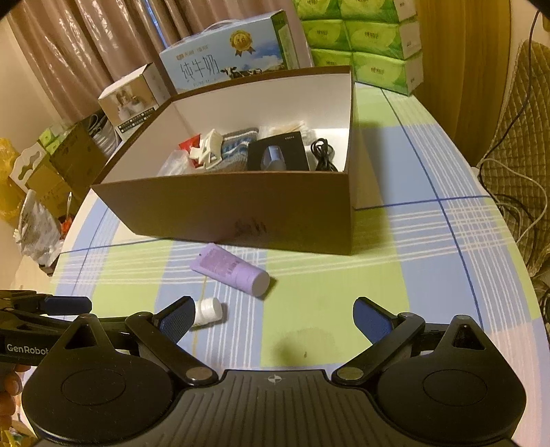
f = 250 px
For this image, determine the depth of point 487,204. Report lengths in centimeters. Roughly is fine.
25

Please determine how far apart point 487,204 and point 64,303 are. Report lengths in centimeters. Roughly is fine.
48

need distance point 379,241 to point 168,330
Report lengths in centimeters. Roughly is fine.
24

